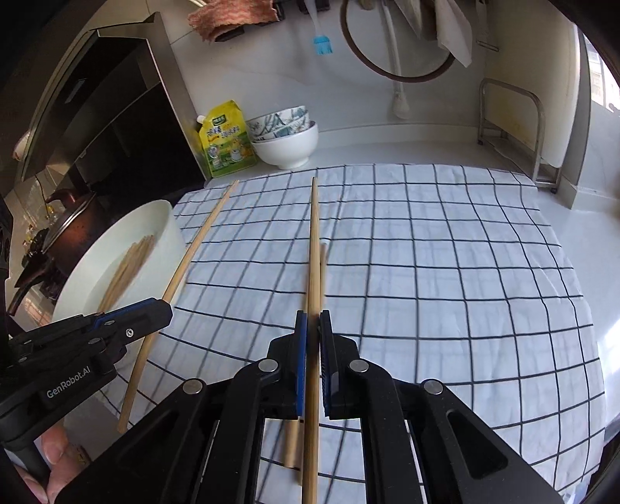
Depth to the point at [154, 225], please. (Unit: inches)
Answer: The point at [154, 225] sits about 13.6 in away.
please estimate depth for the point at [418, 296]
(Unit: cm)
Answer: Close to 19.7 cm.
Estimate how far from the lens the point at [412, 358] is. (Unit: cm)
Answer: Maybe 16.2 cm.
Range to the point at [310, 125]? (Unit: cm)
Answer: About 39.4 cm from the camera.
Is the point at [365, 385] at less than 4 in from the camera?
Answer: yes
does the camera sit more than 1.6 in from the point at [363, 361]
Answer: yes
